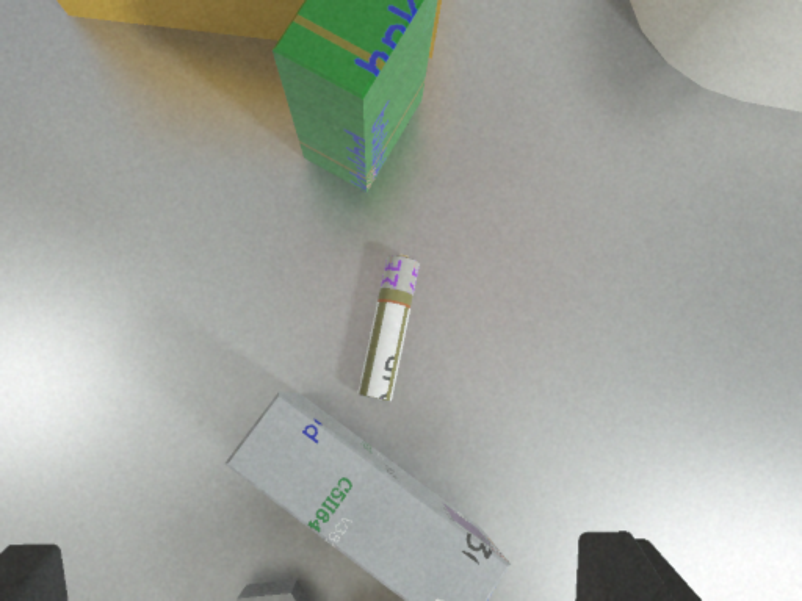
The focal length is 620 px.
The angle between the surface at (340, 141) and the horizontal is 90°.
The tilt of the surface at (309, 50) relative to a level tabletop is 0°.
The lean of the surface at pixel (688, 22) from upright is 0°.
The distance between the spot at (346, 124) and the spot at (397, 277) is 51 mm.
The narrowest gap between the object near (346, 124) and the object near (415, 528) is 68 mm.
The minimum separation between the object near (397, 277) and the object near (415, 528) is 10 mm.
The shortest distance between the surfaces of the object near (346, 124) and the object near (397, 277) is 24 mm.
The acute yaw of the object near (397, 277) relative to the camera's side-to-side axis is 78°.
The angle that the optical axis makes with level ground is 81°.
